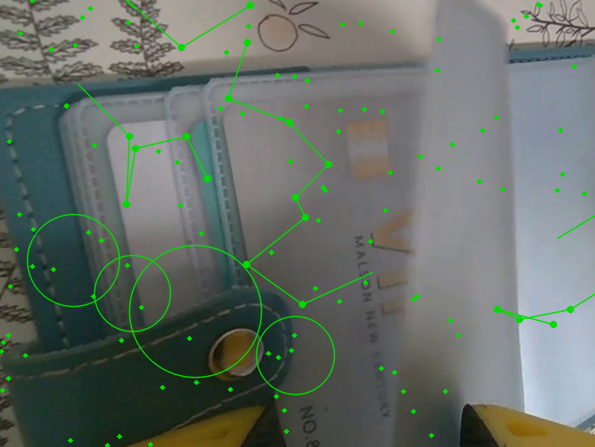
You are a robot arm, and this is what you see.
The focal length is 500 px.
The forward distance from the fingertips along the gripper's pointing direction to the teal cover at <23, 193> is 0.2in.
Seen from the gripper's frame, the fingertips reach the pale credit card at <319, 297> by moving 0.4in to the left, 0.7in up and 0.7in forward.
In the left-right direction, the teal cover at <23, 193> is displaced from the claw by 2.2in to the left.
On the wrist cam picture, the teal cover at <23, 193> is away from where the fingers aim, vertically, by 1.8in up.
